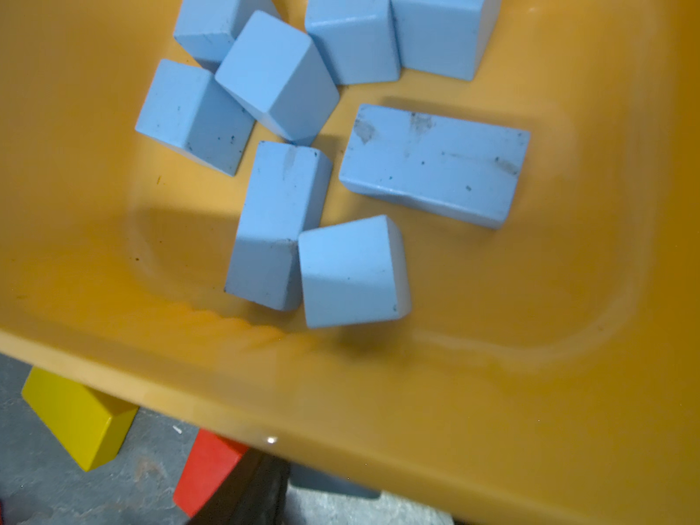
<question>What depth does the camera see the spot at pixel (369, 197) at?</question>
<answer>12.1 centimeters.</answer>
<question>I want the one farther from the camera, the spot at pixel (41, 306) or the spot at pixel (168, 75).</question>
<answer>The spot at pixel (168, 75).</answer>
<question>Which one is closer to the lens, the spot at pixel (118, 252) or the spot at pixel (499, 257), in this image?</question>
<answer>The spot at pixel (499, 257).</answer>
